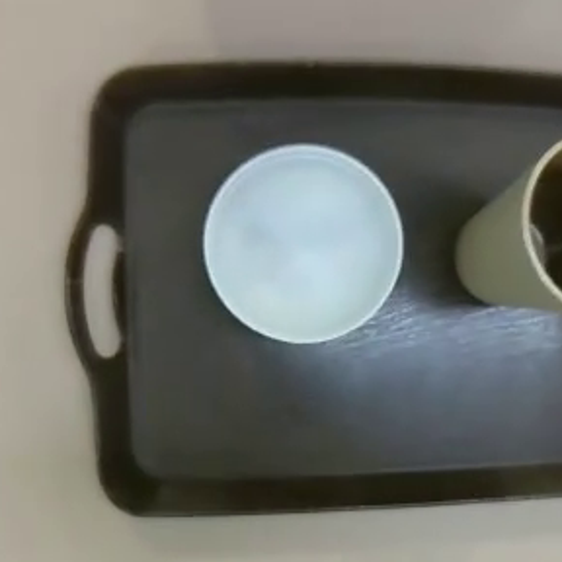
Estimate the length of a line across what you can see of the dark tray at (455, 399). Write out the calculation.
Real span ~ 30.1 cm
Opposite edges: (372, 65), (390, 504)
Span in the image = sqrt((390 - 372)**2 + (504 - 65)**2) = 439 px
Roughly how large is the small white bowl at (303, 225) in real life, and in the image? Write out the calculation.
Real span ~ 12.6 cm
Opposite edges: (203, 243), (402, 243)
Span in the image = 402 - 203 = 199 px
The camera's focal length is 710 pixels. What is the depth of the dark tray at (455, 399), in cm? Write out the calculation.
Distance = focal length * real span / span in the image = 710 * 30.1 / 439 = 48.7 cm
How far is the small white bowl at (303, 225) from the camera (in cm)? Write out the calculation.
Distance = focal length * real span / span in the image = 710 * 12.6 / 199 = 45.0 cm
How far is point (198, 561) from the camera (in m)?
0.458
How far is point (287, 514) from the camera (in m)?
0.467
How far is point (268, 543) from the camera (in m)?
0.468
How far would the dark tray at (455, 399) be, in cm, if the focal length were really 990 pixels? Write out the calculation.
Distance = focal length * real span / span in the image = 990 * 30.1 / 439 = 67.9 cm
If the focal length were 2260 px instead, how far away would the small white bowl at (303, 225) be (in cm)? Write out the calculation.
Distance = focal length * real span / span in the image = 2260 * 12.6 / 199 = 143.1 cm
